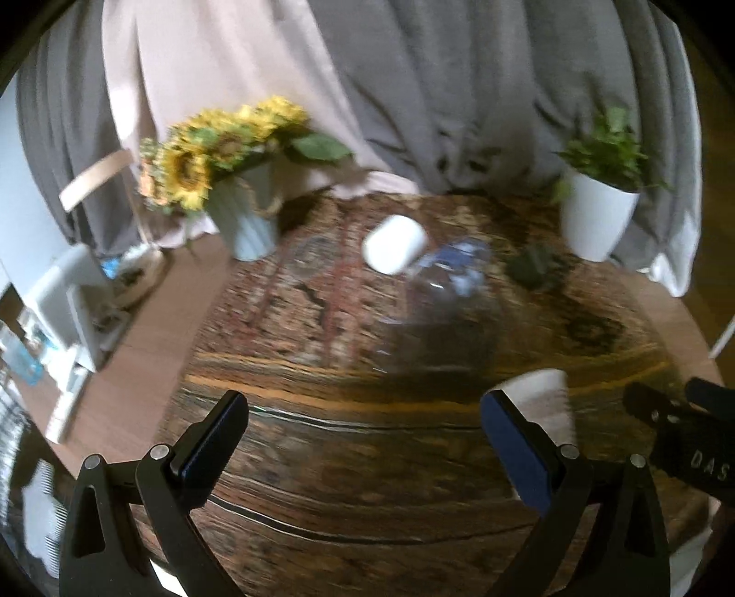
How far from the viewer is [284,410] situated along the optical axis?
0.26m

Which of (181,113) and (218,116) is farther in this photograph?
(181,113)

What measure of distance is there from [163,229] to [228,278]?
14.39 inches

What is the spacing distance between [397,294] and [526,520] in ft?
0.97

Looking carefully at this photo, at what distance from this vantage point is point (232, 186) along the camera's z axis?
349 millimetres

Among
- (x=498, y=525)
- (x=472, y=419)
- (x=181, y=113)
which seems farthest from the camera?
(x=181, y=113)

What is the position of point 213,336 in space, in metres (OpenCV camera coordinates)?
(-0.204, 0.034, 0.342)

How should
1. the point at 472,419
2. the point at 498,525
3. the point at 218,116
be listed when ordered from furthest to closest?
the point at 218,116
the point at 472,419
the point at 498,525

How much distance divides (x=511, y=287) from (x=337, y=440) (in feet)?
0.96

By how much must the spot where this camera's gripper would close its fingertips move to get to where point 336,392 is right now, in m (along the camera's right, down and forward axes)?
(-0.028, 0.045, 0.139)

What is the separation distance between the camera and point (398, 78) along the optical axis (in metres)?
0.33

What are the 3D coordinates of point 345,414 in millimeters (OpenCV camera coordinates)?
(-18, 96, 251)

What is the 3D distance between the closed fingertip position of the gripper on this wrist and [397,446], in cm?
12.7

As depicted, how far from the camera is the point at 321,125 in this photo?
16.03 inches

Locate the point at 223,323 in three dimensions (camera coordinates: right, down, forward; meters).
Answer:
(-0.197, 0.016, 0.359)

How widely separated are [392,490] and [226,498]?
0.15 meters

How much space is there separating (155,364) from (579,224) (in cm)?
69.5

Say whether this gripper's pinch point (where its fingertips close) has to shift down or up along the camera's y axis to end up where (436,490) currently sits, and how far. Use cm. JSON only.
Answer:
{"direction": "down", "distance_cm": 11.0}

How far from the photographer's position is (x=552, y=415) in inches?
6.36

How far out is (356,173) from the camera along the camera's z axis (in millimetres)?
511

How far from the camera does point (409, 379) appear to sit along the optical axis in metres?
0.27

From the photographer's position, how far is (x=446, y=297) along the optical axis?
0.27 meters

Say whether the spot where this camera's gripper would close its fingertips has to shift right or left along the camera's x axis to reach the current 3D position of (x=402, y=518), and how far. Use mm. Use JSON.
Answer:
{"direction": "right", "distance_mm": 30}

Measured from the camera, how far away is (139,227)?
19.80 inches

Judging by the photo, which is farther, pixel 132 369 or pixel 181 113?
pixel 181 113

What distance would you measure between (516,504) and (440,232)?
0.42m
